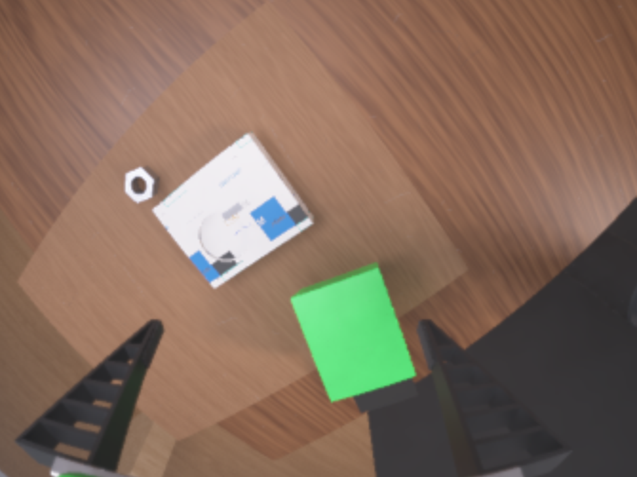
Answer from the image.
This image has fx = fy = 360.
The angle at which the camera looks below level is 70°.
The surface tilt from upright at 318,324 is 70°.
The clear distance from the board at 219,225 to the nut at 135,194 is 0.01 m.
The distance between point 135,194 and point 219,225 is 0.08 m.
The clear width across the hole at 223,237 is 0.04 m.
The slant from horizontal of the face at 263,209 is 0°.
